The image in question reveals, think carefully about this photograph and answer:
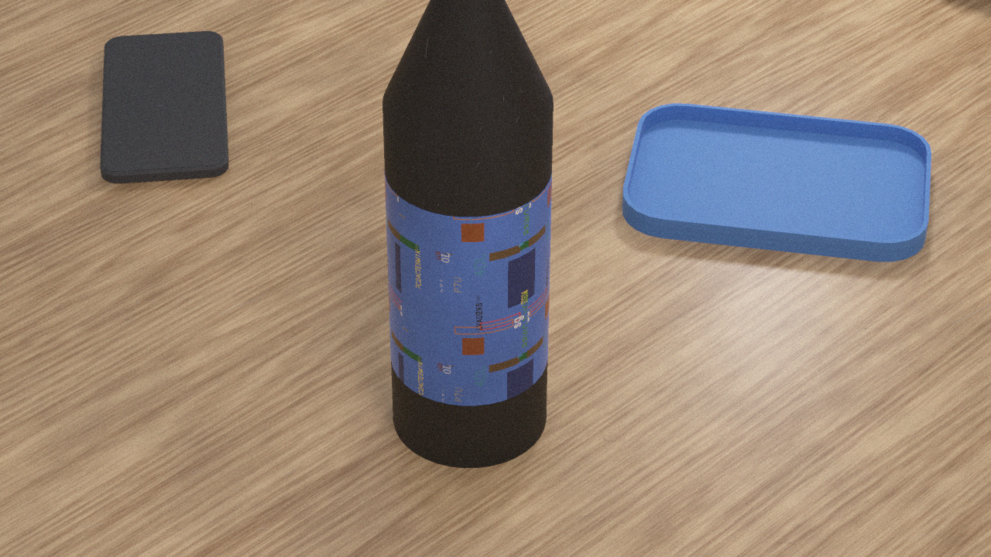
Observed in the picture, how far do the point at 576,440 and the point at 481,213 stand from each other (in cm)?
16.0

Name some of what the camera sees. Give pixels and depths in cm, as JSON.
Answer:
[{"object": "tray", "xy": [779, 182], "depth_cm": 125.3}]

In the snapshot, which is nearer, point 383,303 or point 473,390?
point 473,390

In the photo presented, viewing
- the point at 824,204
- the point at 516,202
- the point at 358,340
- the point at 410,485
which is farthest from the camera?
the point at 824,204

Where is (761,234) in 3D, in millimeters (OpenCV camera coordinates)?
(144, -24, 1202)

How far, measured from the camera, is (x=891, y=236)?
1.213 m

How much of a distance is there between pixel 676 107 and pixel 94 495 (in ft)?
1.424

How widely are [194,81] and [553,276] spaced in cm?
27.6

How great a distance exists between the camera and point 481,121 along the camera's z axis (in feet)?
3.125

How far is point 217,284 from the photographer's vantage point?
118.2cm

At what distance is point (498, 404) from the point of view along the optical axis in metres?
1.048

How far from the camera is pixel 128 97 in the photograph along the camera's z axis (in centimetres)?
131.0

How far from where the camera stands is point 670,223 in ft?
3.965

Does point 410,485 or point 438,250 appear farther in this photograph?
point 410,485

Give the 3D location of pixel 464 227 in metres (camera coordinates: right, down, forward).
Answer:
(-0.014, -0.022, 0.981)

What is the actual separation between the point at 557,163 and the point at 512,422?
253 millimetres

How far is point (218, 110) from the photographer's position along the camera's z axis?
1.300 m

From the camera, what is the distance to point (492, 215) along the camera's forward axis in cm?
97.8
